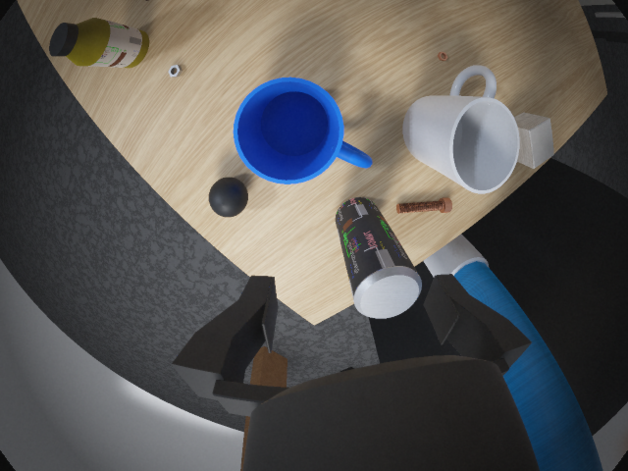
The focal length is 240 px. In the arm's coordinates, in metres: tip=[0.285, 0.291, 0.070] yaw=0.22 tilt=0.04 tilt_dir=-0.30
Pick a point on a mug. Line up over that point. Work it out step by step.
Mug: pixel (291, 131)
Where the gripper would land: (327, 183)
Error right in the image ≈ -0.039 m
Error up in the image ≈ 0.057 m
Image right, in the arm's axes = (cos(yaw), sin(yaw)) = (cos(0.22), sin(0.22)) = (0.976, 0.218)
Image up, in the arm's axes = (-sin(yaw), cos(yaw)) = (-0.218, 0.976)
Move = error right × image right + error up × image up = -0.039 × (0.976, 0.218) + 0.057 × (-0.218, 0.976) = (-0.050, 0.047) m
New position = tip + move = (0.285, 0.291) + (-0.050, 0.047) = (0.235, 0.338) m
Distance to move = √((-0.050)² + 0.047²) = 0.069 m
Already lined up (within 0.02 m)? 0.069 ≥ 0.02, so no
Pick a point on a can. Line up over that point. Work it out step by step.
Can: pixel (375, 261)
Where the gripper would land: (327, 183)
Error right in the image ≈ 0.024 m
Error up in the image ≈ -0.017 m
Image right, in the arm's axes = (cos(yaw), sin(yaw)) = (cos(0.22), sin(0.22)) = (0.976, 0.218)
Image up, in the arm's axes = (-sin(yaw), cos(yaw)) = (-0.218, 0.976)
Move = error right × image right + error up × image up = 0.024 × (0.976, 0.218) + (-0.017) × (-0.218, 0.976) = (0.027, -0.011) m
New position = tip + move = (0.285, 0.291) + (0.027, -0.011) = (0.312, 0.280) m
Distance to move = √(0.027² + (-0.011)²) = 0.029 m
Already lined up (within 0.02 m)? 0.029 ≥ 0.02, so no
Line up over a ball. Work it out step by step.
Ball: pixel (228, 196)
Where the gripper would land: (327, 183)
Error right in the image ≈ -0.099 m
Error up in the image ≈ 0.001 m
Image right, in the arm's axes = (cos(yaw), sin(yaw)) = (cos(0.22), sin(0.22)) = (0.976, 0.218)
Image up, in the arm's axes = (-sin(yaw), cos(yaw)) = (-0.218, 0.976)
Move = error right × image right + error up × image up = -0.099 × (0.976, 0.218) + 0.001 × (-0.218, 0.976) = (-0.097, -0.021) m
New position = tip + move = (0.285, 0.291) + (-0.097, -0.021) = (0.188, 0.270) m
Distance to move = √((-0.097)² + (-0.021)²) = 0.099 m
Already lined up (within 0.02 m)? 0.099 ≥ 0.02, so no
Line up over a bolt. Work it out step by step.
Bolt: pixel (423, 206)
Where the gripper would land: (327, 183)
Error right in the image ≈ 0.114 m
Error up in the image ≈ -0.019 m
Image right, in the arm's axes = (cos(yaw), sin(yaw)) = (cos(0.22), sin(0.22)) = (0.976, 0.218)
Image up, in the arm's axes = (-sin(yaw), cos(yaw)) = (-0.218, 0.976)
Move = error right × image right + error up × image up = 0.114 × (0.976, 0.218) + (-0.019) × (-0.218, 0.976) = (0.115, 0.006) m
New position = tip + move = (0.285, 0.291) + (0.115, 0.006) = (0.400, 0.297) m
Distance to move = √(0.115² + 0.006²) = 0.115 m
Already lined up (within 0.02 m)? 0.115 ≥ 0.02, so no
